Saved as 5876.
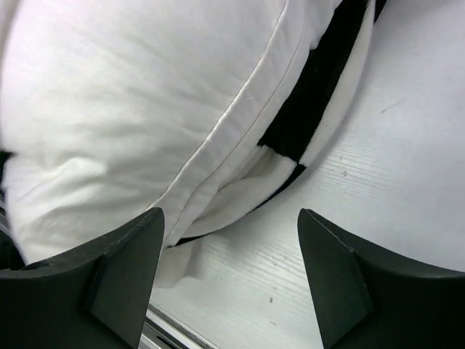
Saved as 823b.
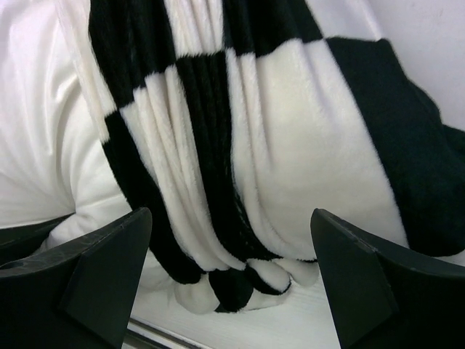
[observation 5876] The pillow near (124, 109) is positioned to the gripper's left.
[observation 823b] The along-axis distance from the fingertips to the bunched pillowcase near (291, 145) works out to three centimetres.
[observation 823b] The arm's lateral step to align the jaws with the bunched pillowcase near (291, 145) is four centimetres right.
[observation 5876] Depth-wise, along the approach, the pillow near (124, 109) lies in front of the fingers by six centimetres.
